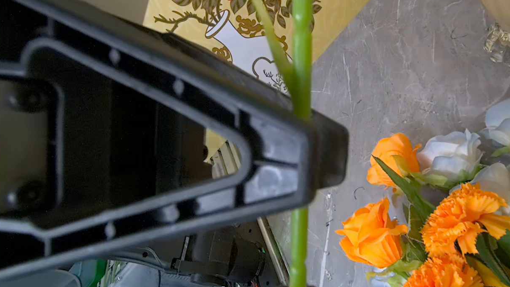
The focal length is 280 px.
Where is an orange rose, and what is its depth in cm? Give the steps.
Position in the image: (371, 241)
Edges: (347, 256), (397, 222)
Span in pixels = sqrt((397 - 347)^2 + (256 - 222)^2) = 60 px
Real span ≈ 5.6 cm
Depth = focal length * real span / span in pixels = 280 * 5.6 / 60 = 26.1 cm
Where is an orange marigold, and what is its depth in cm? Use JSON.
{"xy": [441, 285], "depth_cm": 20.5}
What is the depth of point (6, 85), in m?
0.064
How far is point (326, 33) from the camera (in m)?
0.672
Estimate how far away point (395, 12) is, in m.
0.544
